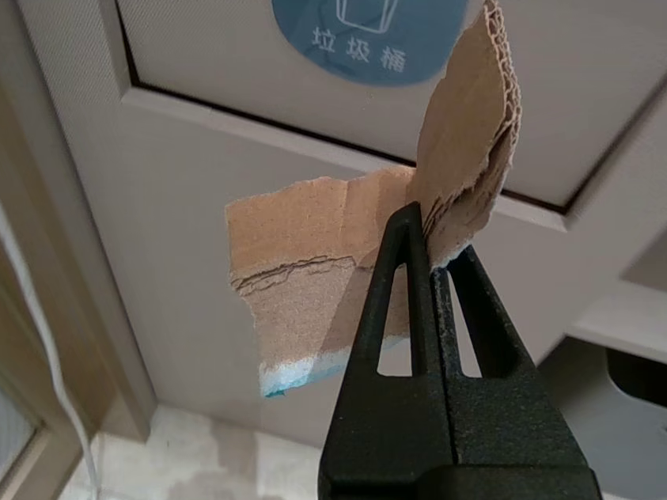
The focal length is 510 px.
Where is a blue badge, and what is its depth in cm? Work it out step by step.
Position in the image: (368, 6)
Endpoints: (276, 19), (462, 19)
Size in pixels = 462 − 276 = 186 px
True size ≈ 9.5 cm
Depth = focal length × true size ÷ size in pixels = 510 × 9.5 ÷ 186 = 26.0 cm
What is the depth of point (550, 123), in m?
0.277
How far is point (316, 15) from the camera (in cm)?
25.8
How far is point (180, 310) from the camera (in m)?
0.530
